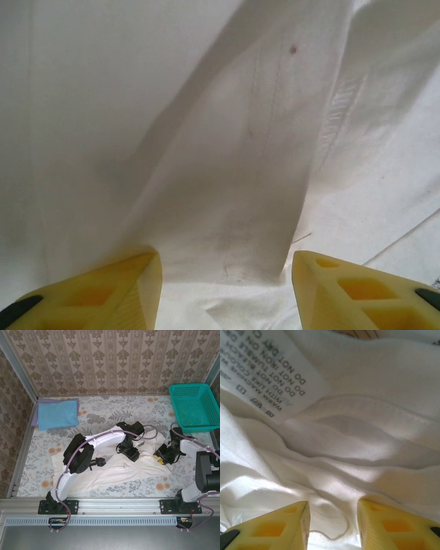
1. how much to nudge the hand left or right for the shirt at (205,137)
Give it in centimetres.
0.8cm to the left.
2. How far is the shirt at (205,137) displaced vertically from the end effector's aim, in the end effector frame?
A) 3.8cm down
B) 3.8cm up
B
3. how much further does the gripper need to advance to be level with the shirt at (205,137)
A) 2.2cm
B) 3.4cm
A
